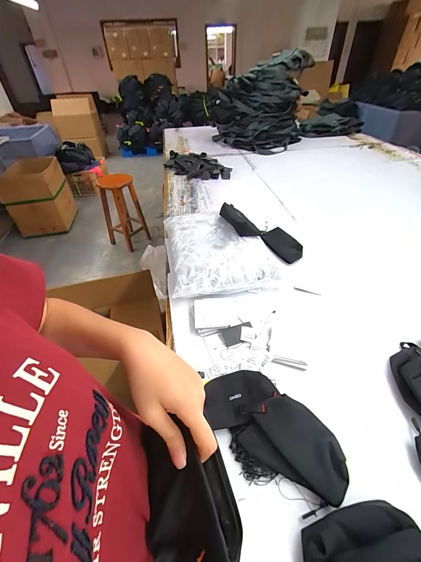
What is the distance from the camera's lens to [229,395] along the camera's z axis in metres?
0.542

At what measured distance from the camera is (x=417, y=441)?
0.479m

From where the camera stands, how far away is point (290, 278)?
2.749ft

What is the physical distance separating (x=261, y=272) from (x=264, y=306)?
0.113m

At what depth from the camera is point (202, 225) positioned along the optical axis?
3.073 ft

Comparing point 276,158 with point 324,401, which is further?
point 276,158

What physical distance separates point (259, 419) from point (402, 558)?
242 mm

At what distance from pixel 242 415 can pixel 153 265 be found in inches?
43.83

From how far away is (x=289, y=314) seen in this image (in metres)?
0.749

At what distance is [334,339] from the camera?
2.263ft

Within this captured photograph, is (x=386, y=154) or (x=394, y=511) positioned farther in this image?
(x=386, y=154)

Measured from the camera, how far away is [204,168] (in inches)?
65.38

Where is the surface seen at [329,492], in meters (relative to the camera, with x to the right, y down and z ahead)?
(0.202, 0.360, 0.425)

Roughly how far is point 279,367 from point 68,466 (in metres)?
0.518

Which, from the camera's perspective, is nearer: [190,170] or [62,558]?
[62,558]

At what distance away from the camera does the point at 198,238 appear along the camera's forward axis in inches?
34.27

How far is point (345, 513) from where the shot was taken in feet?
1.287

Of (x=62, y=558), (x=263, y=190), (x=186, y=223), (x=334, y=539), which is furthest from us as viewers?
(x=263, y=190)

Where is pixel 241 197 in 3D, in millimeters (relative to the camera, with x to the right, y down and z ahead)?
(188, -505, 1516)

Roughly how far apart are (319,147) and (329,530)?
2.749 m

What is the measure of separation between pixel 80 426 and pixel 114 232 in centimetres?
227.7

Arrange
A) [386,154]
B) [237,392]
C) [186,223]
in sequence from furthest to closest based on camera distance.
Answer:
[386,154]
[186,223]
[237,392]

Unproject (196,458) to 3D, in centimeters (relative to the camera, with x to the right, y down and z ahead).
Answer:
(-1.4, 17.1, 24.1)
